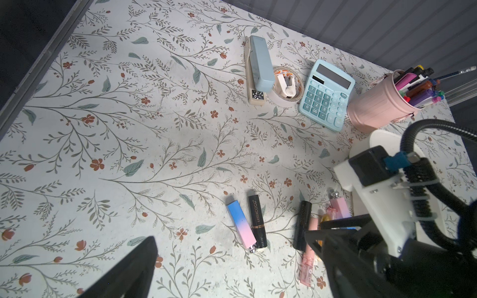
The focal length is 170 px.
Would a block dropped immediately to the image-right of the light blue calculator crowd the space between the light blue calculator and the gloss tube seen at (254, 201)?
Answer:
no
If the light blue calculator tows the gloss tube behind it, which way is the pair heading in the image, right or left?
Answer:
right
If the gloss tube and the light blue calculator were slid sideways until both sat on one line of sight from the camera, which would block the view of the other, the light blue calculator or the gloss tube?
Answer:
the gloss tube
